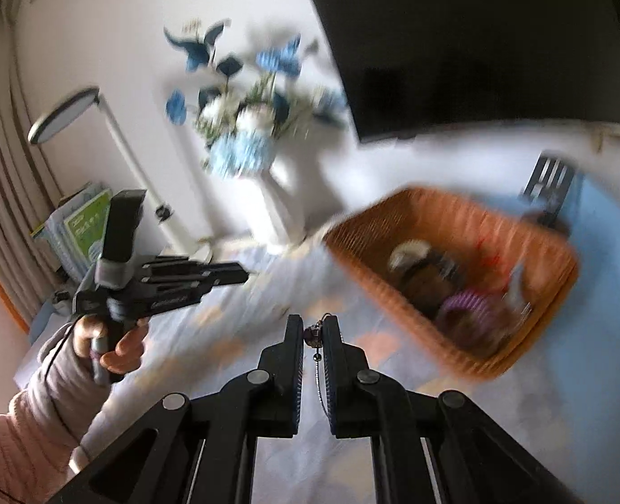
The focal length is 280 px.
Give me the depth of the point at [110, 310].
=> About 19.1 centimeters from the camera.
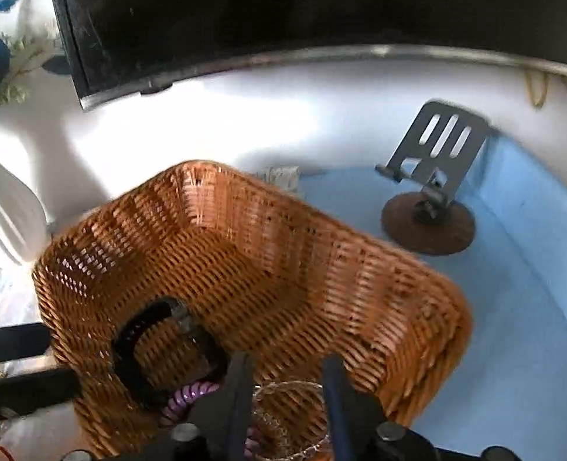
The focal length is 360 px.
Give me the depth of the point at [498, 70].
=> About 34.5 centimeters from the camera.
